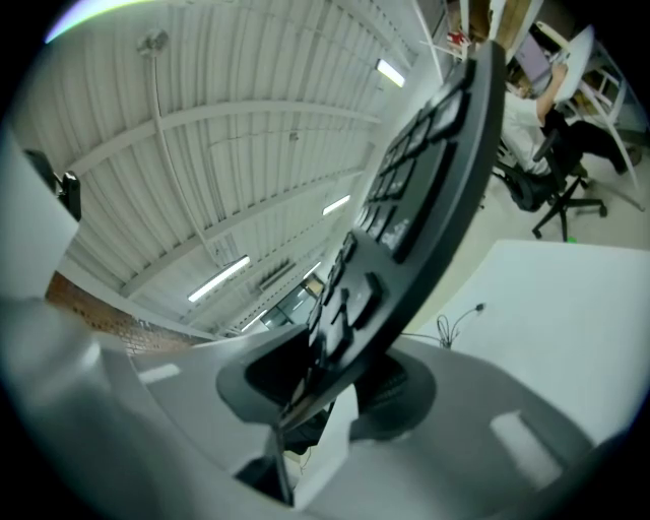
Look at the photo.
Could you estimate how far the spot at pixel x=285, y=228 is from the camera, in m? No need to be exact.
About 3.55 metres.
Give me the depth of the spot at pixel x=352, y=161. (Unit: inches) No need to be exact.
About 147 inches.
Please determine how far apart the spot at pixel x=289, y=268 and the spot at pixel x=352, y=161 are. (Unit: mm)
About 3582 millimetres.
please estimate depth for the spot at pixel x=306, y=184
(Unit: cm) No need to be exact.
About 296 centimetres.
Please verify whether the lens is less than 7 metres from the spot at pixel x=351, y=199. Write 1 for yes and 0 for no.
1
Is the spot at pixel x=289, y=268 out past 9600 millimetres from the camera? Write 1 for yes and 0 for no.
0
